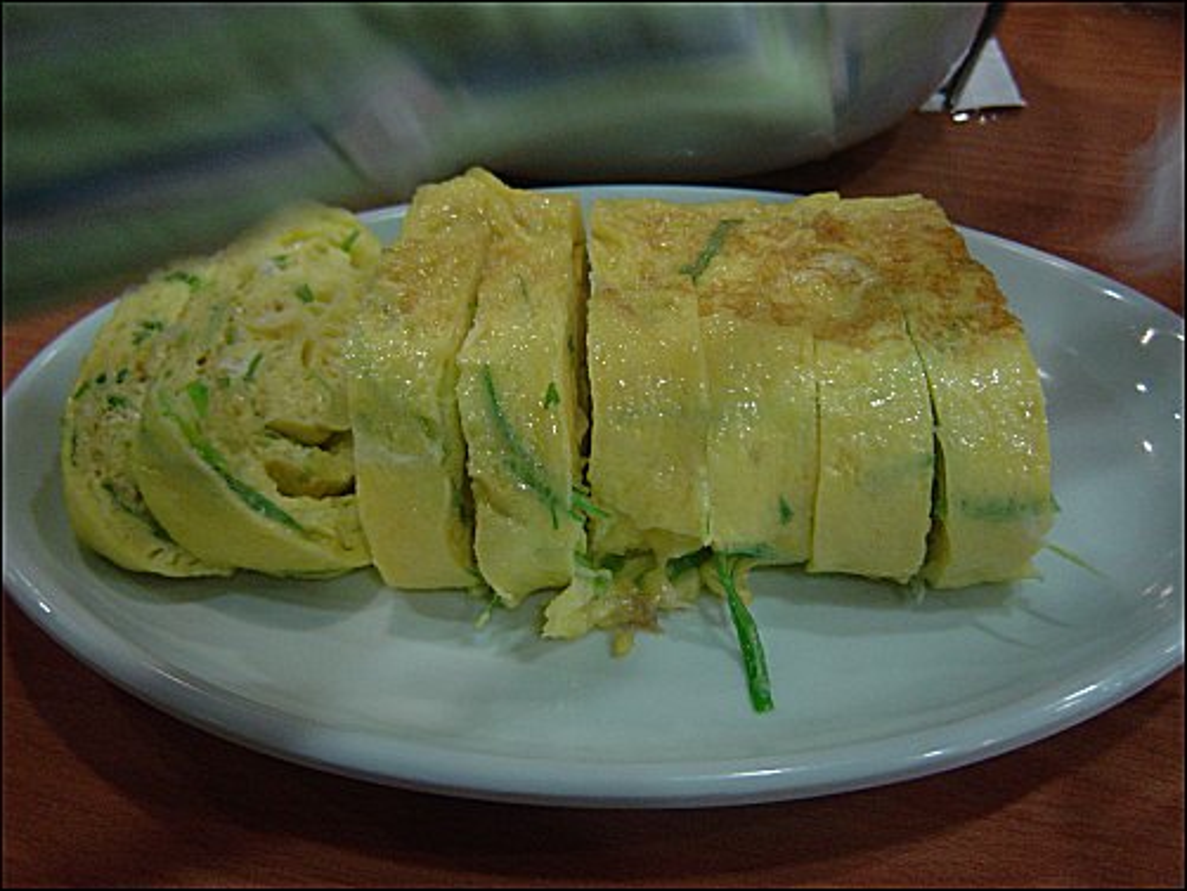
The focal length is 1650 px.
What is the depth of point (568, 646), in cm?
28.1
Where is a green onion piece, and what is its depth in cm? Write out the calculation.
Position in the image: (746, 636)
Edge pixels: (722, 554), (767, 710)
Size in the image = sqrt((767 - 722)^2 + (710 - 554)^2) = 162 px
Real size ≈ 2.7 cm
Depth = focal length * real size / size in the image = 1650 * 2.7 / 162 = 27.5 cm
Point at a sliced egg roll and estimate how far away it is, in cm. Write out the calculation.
Position in the image: (528, 393)
Edge pixels: (519, 601), (528, 194)
Size in the image = sqrt((528 - 519)^2 + (601 - 194)^2) = 407 px
Real size ≈ 6.7 cm
Depth = focal length * real size / size in the image = 1650 * 6.7 / 407 = 27.2 cm
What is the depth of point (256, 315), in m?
0.293
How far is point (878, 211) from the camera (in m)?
0.299
